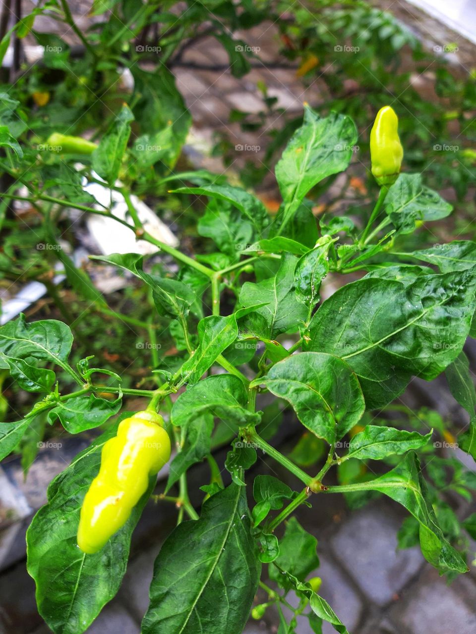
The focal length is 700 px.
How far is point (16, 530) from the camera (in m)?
0.42
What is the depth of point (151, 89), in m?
0.49
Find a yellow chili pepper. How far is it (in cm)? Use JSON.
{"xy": [122, 478], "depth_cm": 25.3}
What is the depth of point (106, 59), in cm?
50.7
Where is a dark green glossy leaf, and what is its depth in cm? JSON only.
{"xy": [314, 155], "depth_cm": 34.7}
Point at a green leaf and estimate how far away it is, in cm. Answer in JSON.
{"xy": [421, 509], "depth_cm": 25.8}
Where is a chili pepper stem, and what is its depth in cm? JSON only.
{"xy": [277, 455], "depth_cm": 27.4}
